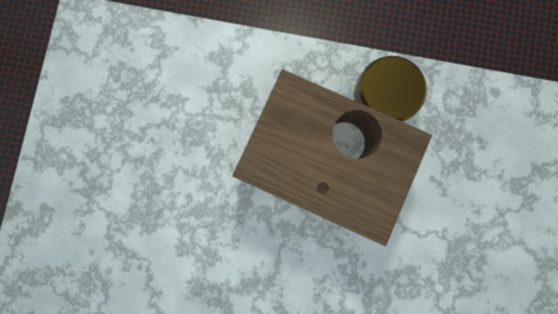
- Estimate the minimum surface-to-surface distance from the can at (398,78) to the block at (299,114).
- 0.5 centimeters
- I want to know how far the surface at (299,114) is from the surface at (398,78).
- 14.1 centimeters
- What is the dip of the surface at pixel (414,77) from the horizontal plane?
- 0 deg
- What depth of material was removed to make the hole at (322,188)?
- 0.8 centimeters
